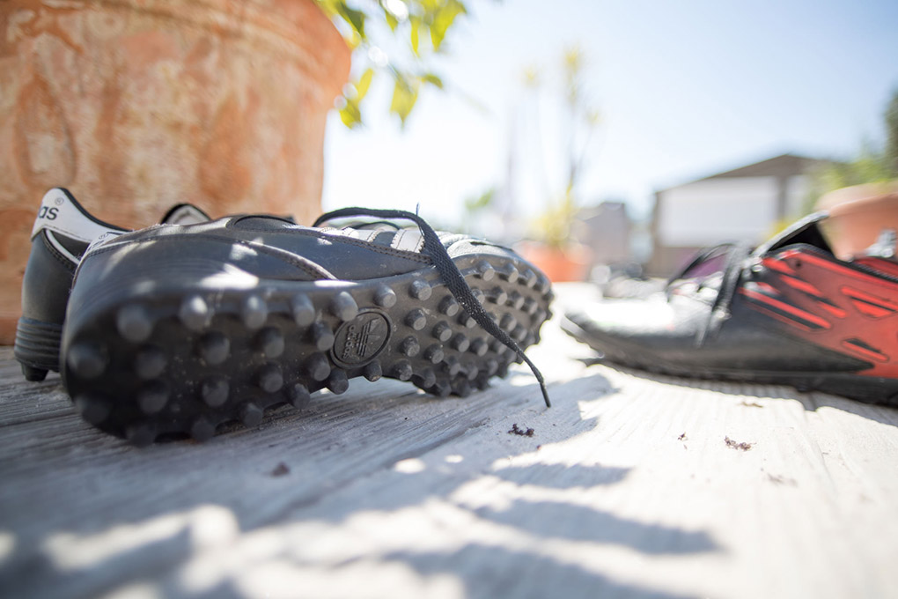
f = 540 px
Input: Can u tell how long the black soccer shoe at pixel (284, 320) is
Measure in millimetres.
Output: 264mm
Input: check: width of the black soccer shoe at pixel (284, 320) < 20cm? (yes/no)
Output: yes
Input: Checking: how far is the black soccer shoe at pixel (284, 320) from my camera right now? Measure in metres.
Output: 0.29m
